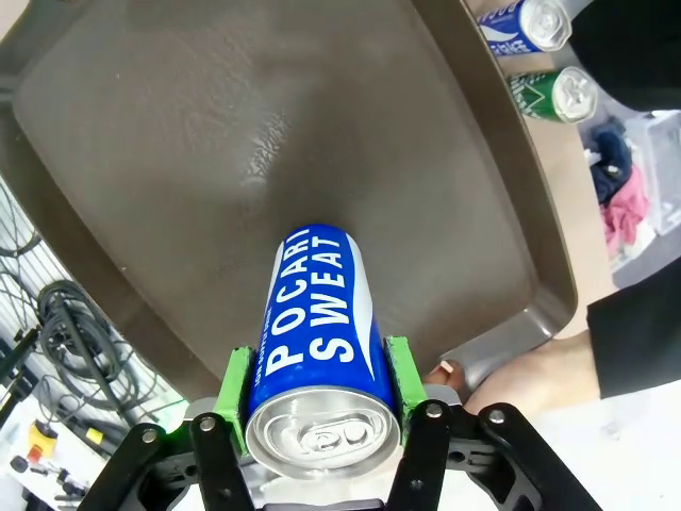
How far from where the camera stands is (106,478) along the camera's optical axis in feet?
0.242

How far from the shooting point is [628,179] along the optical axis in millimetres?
1162

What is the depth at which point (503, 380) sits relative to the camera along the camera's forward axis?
0.856 ft

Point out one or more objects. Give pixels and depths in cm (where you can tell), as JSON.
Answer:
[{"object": "tray", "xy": [193, 149]}, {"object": "can", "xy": [314, 320], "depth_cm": 13.3}]

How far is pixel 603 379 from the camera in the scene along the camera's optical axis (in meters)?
0.234

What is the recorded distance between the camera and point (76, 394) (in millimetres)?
731

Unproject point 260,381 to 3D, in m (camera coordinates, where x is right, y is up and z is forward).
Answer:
(-0.026, -0.037, 0.117)

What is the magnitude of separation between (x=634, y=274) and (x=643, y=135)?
25.60 inches

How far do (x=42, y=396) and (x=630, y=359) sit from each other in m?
1.087

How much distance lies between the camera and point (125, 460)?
0.267 ft

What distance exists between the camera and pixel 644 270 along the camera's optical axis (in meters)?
1.457

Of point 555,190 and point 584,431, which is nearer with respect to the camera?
point 555,190

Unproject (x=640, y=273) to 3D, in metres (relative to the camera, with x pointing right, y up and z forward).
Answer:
(1.418, -0.038, 1.461)

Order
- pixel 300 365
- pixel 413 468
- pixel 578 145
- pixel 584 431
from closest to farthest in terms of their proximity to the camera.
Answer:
pixel 413 468
pixel 300 365
pixel 578 145
pixel 584 431

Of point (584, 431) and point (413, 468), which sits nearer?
point (413, 468)

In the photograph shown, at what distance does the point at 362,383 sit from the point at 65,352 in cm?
84.1

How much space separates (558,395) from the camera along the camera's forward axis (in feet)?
0.801

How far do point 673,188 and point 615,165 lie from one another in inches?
21.85
